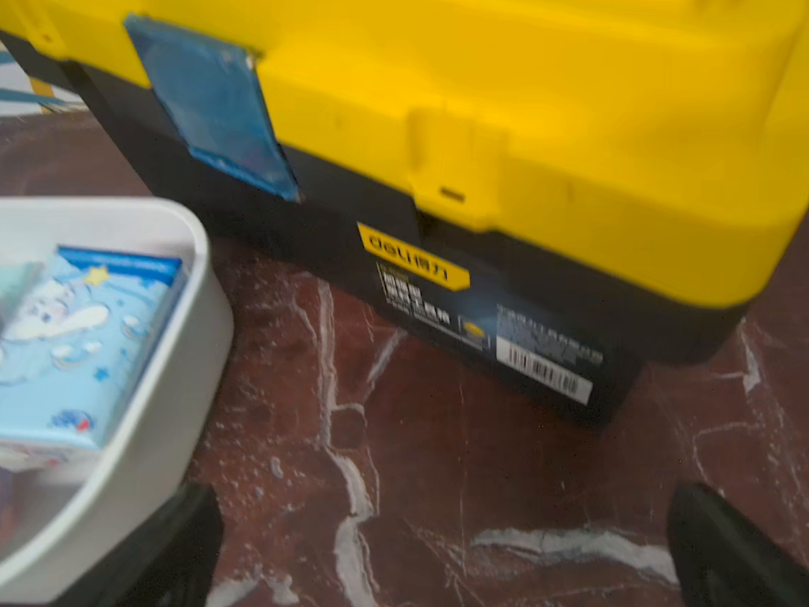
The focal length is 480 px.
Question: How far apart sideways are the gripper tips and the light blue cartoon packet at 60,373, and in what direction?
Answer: Maybe 5.6 in left.

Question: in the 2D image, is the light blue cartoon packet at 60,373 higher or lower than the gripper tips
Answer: The light blue cartoon packet at 60,373 is higher in the 2D image.

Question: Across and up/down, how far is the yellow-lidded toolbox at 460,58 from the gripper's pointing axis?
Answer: Aligning the claw with the yellow-lidded toolbox at 460,58 in the gripper's own frame takes 0.1 in right and 2.8 in up.

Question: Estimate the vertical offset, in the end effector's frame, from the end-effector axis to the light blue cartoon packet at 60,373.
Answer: The up/down offset of the light blue cartoon packet at 60,373 from the tool axis, in the tool frame, is 1.3 in down.

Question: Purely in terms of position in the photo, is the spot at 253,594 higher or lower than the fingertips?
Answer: The spot at 253,594 is lower in the photo.

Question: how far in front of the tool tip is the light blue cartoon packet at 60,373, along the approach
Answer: Roughly 2.9 in.

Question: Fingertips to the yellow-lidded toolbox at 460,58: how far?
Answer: The fingertips are 3.7 in from the yellow-lidded toolbox at 460,58.

